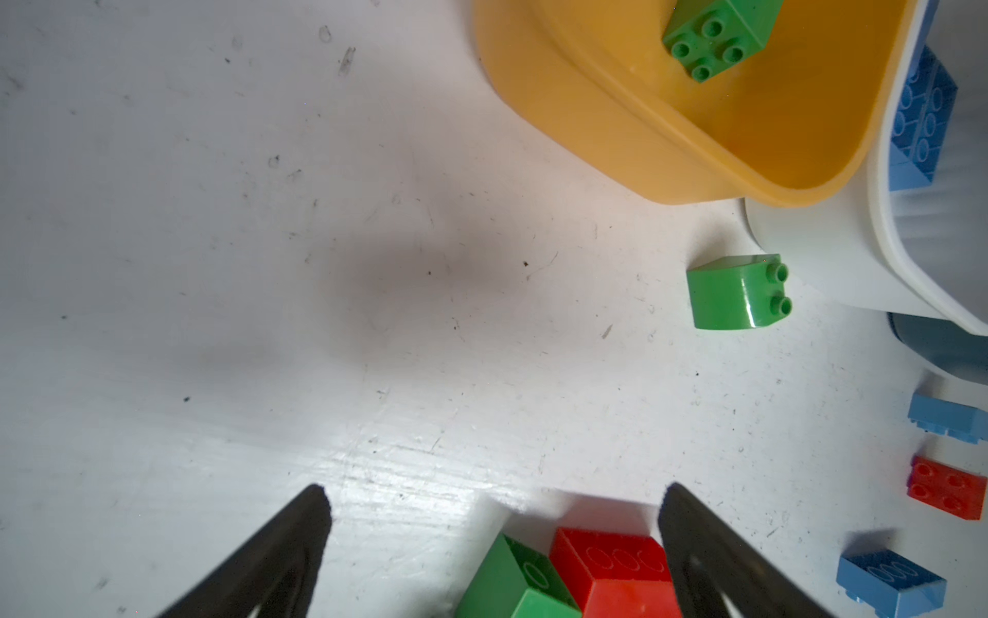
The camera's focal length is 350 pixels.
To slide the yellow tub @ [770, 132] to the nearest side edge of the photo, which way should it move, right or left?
Right
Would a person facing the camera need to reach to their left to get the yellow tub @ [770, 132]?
Yes
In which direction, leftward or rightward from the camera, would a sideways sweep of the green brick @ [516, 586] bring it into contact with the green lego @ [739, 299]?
Rightward
